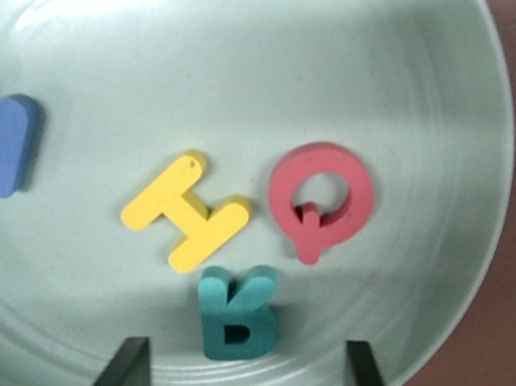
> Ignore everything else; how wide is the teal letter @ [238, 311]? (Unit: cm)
2.5
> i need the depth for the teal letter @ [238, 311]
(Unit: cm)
17.4
